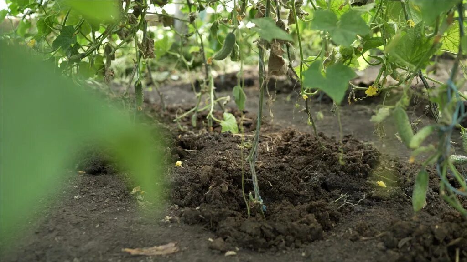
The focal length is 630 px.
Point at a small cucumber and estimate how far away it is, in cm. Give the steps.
Location: (420, 190)
Endpoints: (415, 211), (424, 168)
Size in pixels = √((424 − 415)² + (211 − 168)²) = 44 px
True size ≈ 8.4 cm
Depth = focal length × true size ÷ size in pixels = 630 × 8.4 ÷ 44 = 120.3 cm
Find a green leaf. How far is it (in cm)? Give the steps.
Location: (341, 26)
Endpoints: (313, 20), (369, 32)
Size in pixels = √((369 − 313)² + (32 − 20)²) = 57 px
True size ≈ 11.0 cm
Depth = focal length × true size ÷ size in pixels = 630 × 11.0 ÷ 57 = 121.6 cm
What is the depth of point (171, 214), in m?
1.419
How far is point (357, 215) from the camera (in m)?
1.419
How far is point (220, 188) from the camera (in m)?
1.449
